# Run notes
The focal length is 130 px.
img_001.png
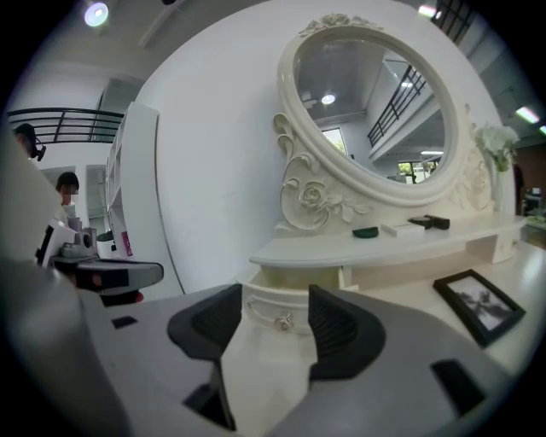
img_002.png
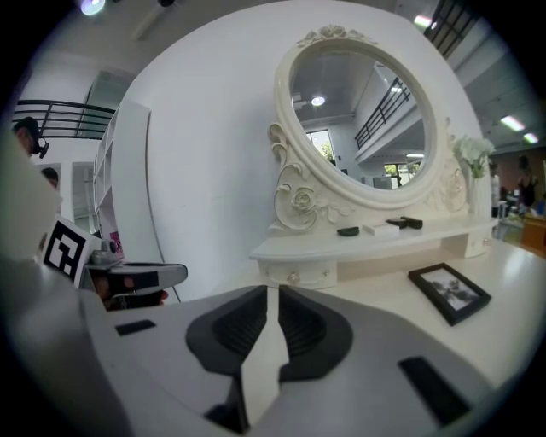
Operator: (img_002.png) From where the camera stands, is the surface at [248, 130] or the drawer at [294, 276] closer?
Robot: The drawer at [294, 276]
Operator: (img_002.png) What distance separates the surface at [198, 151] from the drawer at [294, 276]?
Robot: ~58.9 cm
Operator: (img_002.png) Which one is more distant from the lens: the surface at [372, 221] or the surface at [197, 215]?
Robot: The surface at [197, 215]
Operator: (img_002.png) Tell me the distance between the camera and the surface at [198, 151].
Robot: ~46.8 cm
